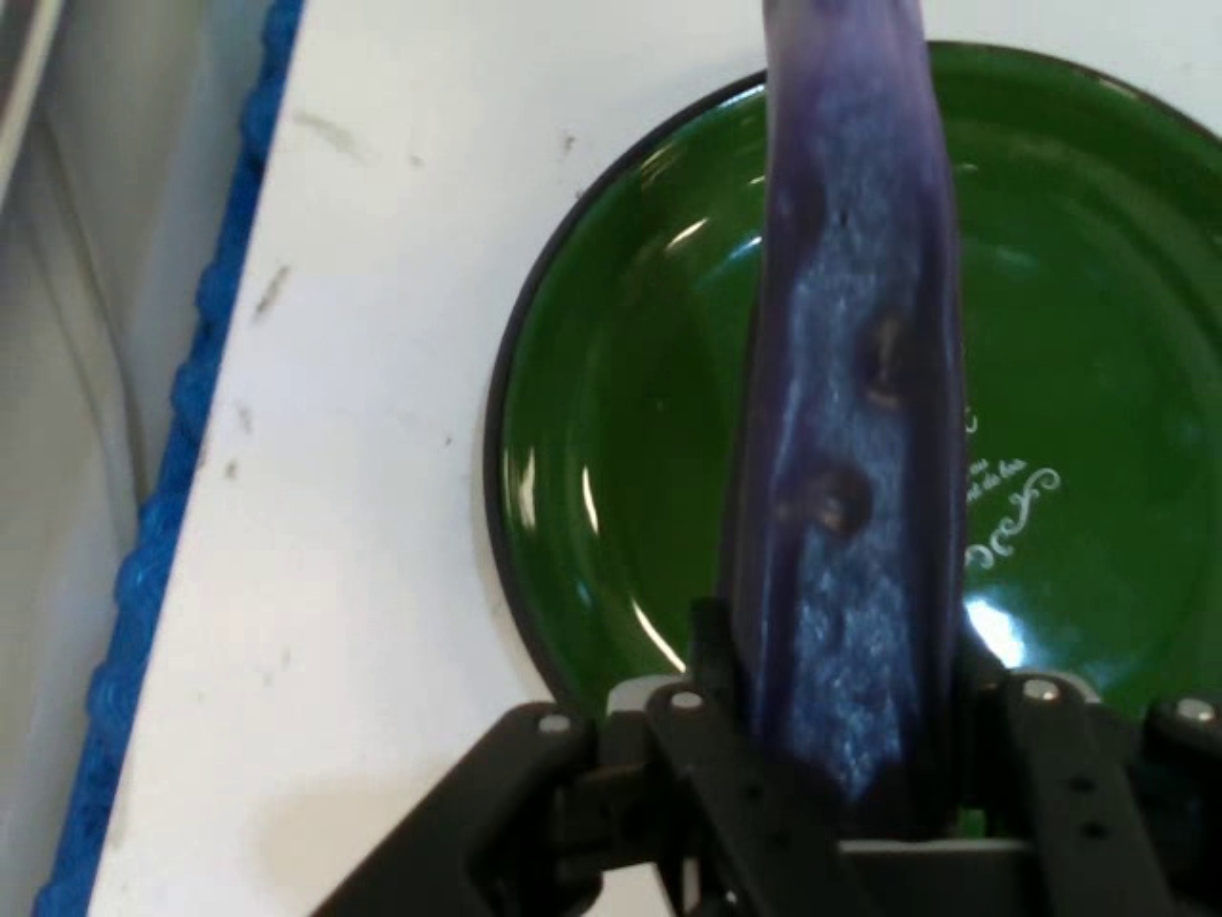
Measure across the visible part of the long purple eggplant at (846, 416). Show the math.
Physical span: about 3.0 cm
Edges: (744, 412), (962, 422)
Apparent span = sqrt((962 - 744)^2 + (422 - 412)^2) = 218 px
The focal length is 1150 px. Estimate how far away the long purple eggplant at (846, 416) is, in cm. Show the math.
Depth = focal length * physical span / apparent span = 1150 * 3.0 / 218 = 15.8 cm
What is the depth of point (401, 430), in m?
0.333
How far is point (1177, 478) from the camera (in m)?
0.308
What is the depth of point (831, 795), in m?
0.148
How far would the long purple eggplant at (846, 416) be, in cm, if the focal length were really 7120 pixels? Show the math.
Depth = focal length * physical span / apparent span = 7120 * 3.0 / 218 = 98.0 cm
